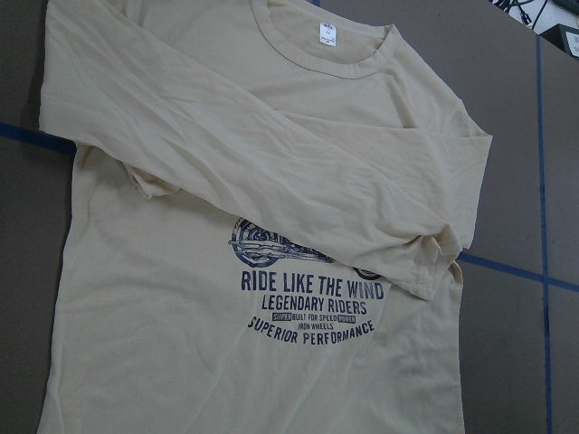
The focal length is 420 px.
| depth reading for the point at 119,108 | 13.4 in |
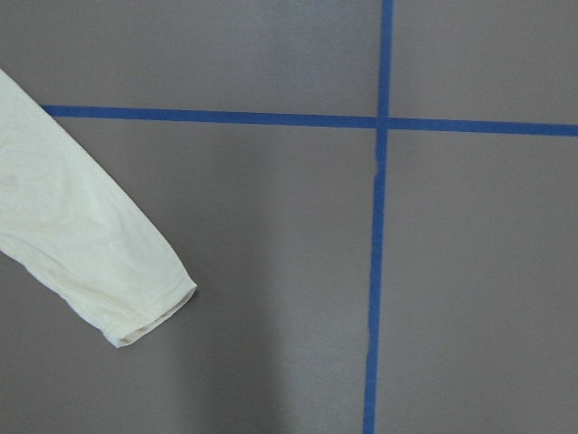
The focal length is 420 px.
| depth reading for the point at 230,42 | 14.5 in |
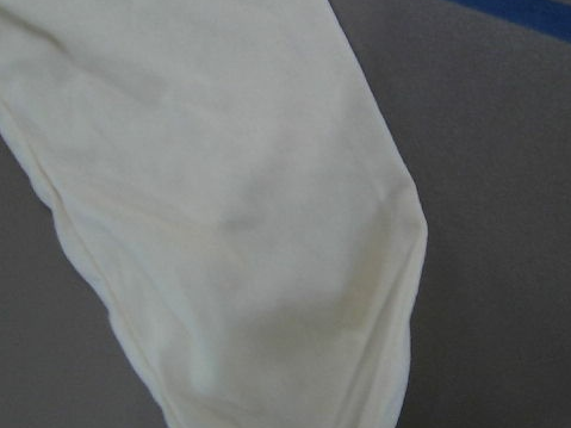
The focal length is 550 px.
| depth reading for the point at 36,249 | 7.9 in |
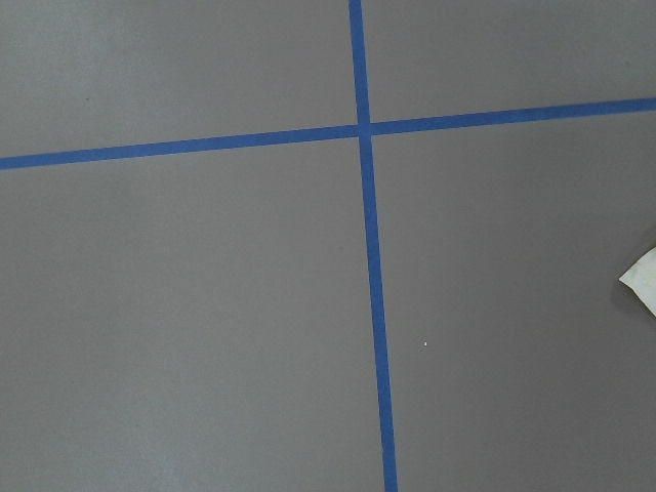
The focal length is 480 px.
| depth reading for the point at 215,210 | 15.1 in |
